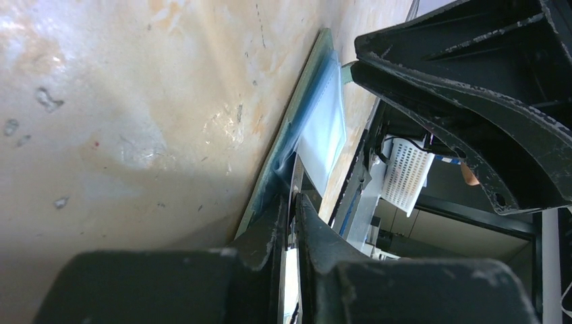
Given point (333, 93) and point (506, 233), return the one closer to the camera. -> point (333, 93)
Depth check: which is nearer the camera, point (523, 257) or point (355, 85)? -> point (355, 85)
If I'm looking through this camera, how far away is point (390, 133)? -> approx. 45.1 cm
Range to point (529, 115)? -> approx. 11.7 cm
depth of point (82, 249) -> approx. 6.1 cm
